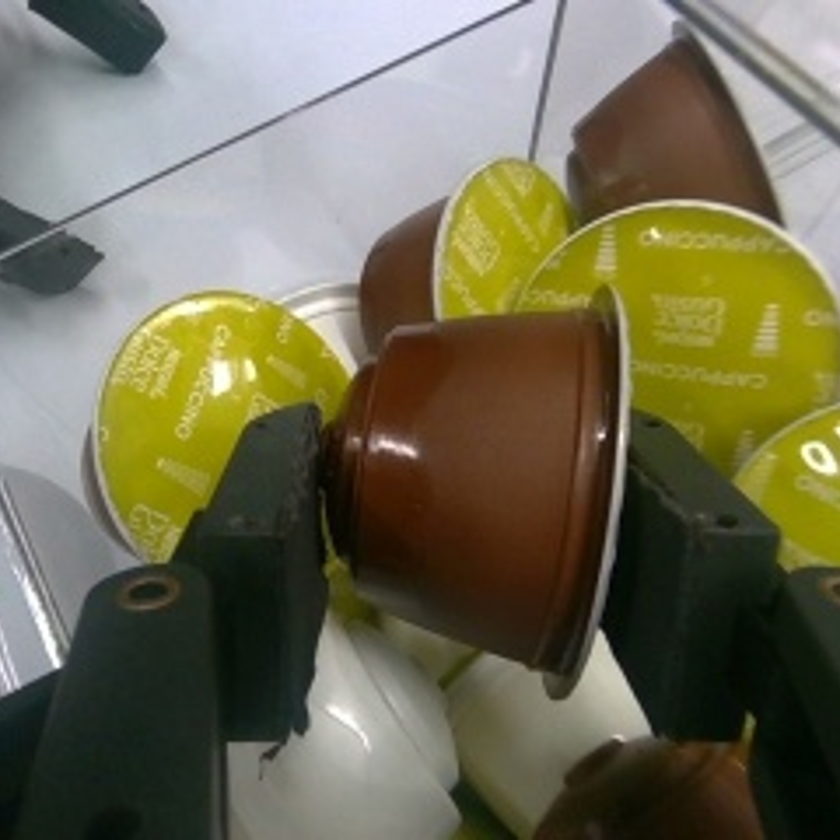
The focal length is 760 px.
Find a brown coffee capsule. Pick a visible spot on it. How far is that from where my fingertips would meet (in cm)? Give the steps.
Where the fingertips would meet: pixel (443, 477), depth: about 11.2 cm
Brown coffee capsule: pixel (666, 148), depth: about 14.1 cm
Forward = object depth - fingertip depth = 14.1 - 11.2 = 2.9 cm
Right of the fingertips: about 4.4 cm
Down from the fingertips: about -5.9 cm
Straight-line distance = sqrt(forward^2 + right^2 + down^2) = sqrt(2.9^2 + 4.4^2 + (-5.9)^2) = 7.9 cm
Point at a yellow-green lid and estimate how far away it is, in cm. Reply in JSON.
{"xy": [222, 358], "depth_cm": 12.4}
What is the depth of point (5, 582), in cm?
9.5
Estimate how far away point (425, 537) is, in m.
0.086
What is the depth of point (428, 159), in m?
0.252
